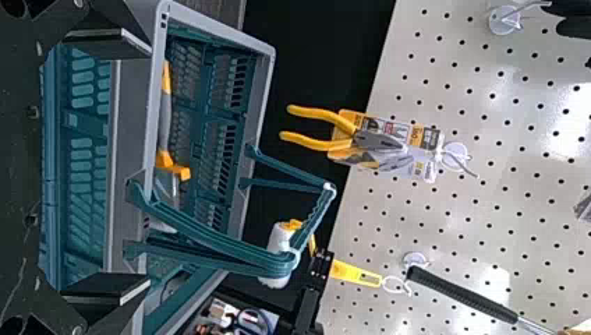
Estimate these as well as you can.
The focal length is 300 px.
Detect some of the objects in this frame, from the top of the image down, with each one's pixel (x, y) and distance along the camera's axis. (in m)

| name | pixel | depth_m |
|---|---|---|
| white suction hook | [506, 20] | 0.374 |
| white pegboard | [520, 102] | 0.392 |
| yellow handled pliers | [358, 138] | 0.385 |
| white suction hook | [455, 155] | 0.424 |
| yellow handled tool | [163, 159] | 0.351 |
| white suction hook | [416, 258] | 0.470 |
| yellow handled tool | [339, 270] | 0.406 |

